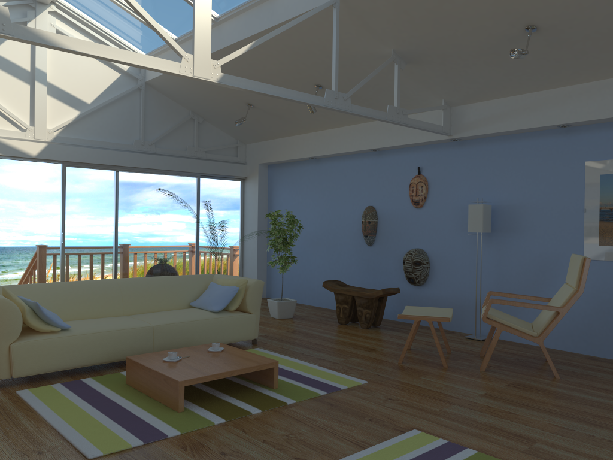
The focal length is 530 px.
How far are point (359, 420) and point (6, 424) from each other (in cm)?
209

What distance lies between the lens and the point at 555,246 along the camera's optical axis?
5.30 m

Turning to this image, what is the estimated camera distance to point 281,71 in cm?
630

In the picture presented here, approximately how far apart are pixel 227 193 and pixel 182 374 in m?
5.55

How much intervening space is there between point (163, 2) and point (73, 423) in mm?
4908

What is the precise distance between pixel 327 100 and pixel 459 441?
295cm

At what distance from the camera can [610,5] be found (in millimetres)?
3986

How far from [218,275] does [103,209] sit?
256 centimetres

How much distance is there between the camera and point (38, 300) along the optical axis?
452 centimetres

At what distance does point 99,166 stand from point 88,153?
0.78 feet

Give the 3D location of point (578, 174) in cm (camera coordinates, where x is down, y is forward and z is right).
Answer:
(-54, 514, 263)

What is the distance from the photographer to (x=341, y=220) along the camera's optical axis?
7517mm

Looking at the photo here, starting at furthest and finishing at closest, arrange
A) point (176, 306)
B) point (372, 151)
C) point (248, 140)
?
point (248, 140)
point (372, 151)
point (176, 306)

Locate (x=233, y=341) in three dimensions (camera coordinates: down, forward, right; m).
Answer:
(1.06, 5.06, -0.69)

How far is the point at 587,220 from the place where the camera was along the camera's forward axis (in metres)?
5.07

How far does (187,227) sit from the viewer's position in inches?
323

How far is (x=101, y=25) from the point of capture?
23.5 feet

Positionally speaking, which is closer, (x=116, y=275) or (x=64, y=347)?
(x=64, y=347)

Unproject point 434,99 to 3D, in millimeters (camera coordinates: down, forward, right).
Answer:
(-1456, 5909, 1423)

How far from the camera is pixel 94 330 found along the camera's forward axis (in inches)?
166

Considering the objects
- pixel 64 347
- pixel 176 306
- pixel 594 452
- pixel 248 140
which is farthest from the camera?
pixel 248 140

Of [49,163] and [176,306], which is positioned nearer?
[176,306]
